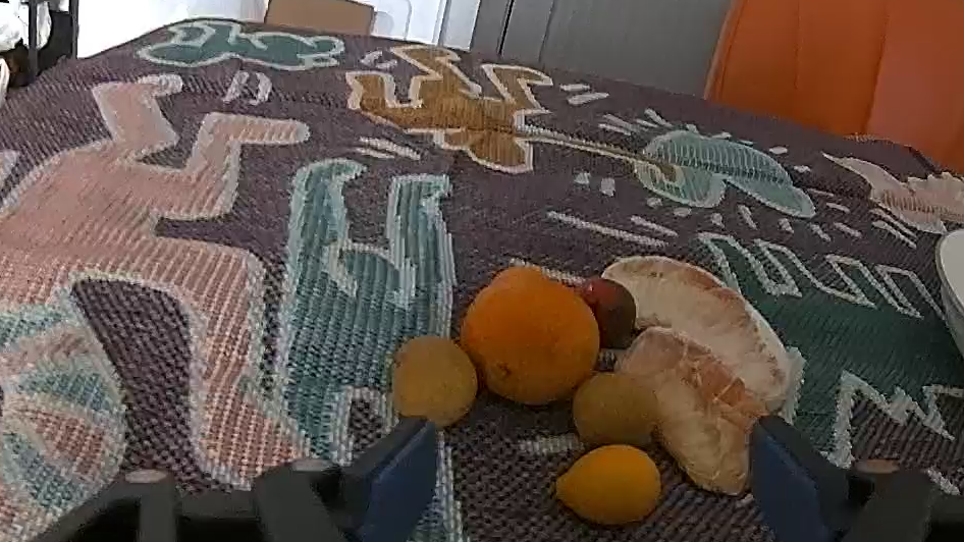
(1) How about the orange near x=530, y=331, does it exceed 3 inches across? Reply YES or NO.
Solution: NO.
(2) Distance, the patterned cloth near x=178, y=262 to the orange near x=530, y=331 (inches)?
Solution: 5 inches.
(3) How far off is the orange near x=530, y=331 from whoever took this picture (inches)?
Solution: 9 inches.
